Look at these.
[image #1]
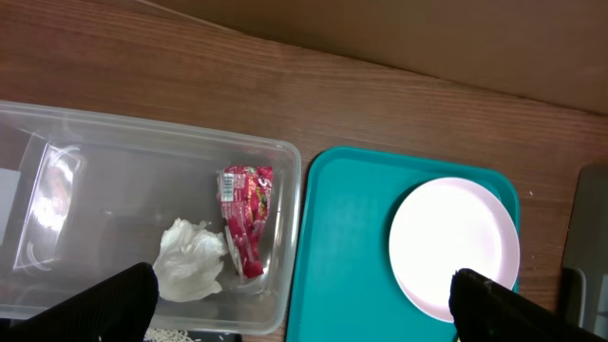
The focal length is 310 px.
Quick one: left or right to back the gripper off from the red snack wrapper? right
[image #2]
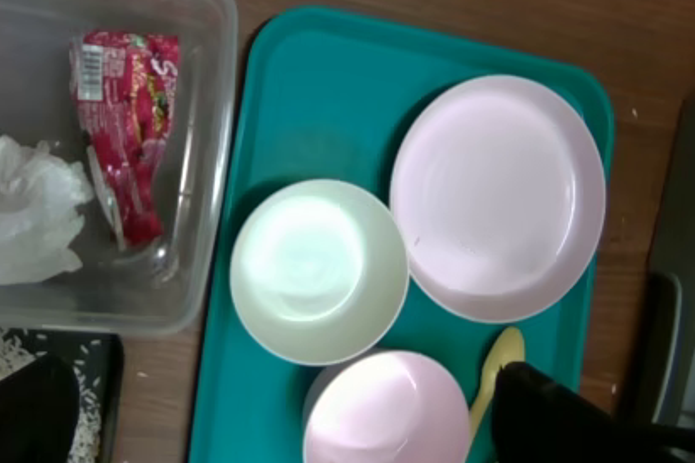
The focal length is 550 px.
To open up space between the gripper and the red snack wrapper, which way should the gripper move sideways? right
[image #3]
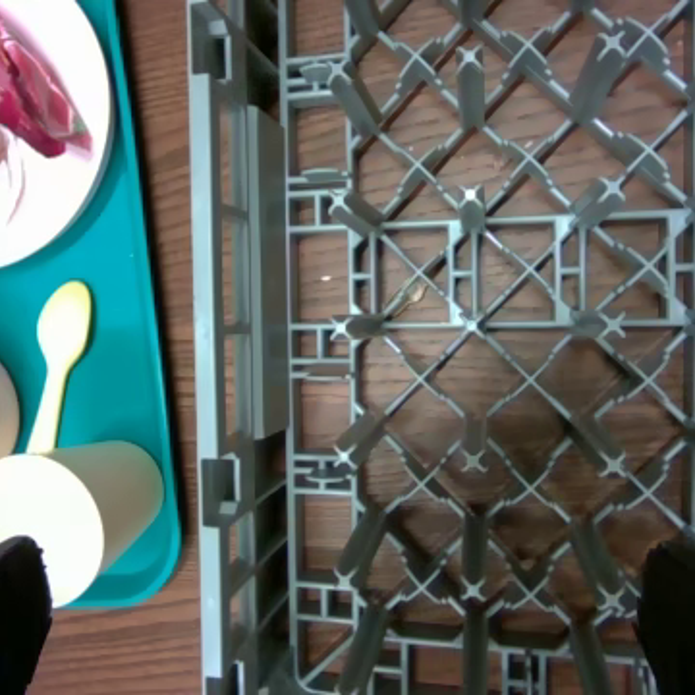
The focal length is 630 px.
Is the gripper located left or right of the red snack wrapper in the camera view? right
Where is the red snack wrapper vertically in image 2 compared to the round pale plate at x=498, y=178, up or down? up
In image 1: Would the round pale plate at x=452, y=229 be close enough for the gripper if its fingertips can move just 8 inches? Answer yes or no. no
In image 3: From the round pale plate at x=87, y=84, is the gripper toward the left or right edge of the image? right
